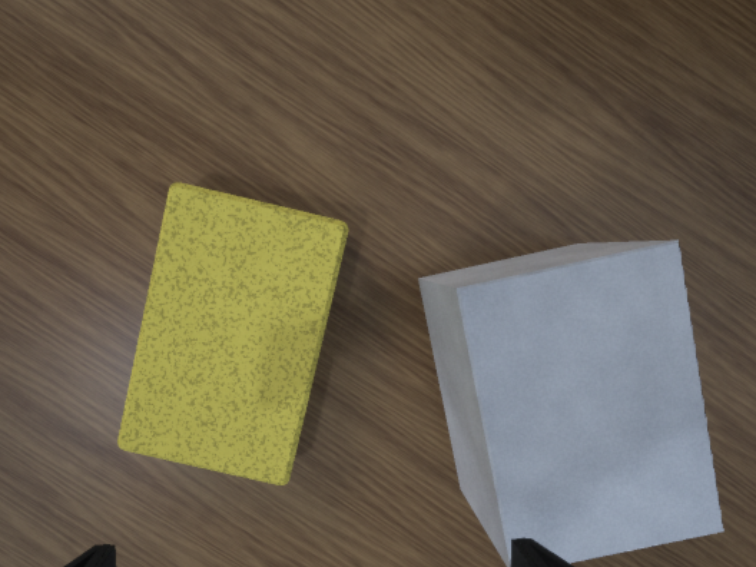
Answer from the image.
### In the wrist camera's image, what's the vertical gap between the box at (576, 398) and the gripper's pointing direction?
Up 2.8 cm

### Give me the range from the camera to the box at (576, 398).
16.7 cm

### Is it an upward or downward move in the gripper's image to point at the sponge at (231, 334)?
Up

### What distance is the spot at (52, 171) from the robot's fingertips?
18.7 cm

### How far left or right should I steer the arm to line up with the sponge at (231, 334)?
Left 3.1 cm

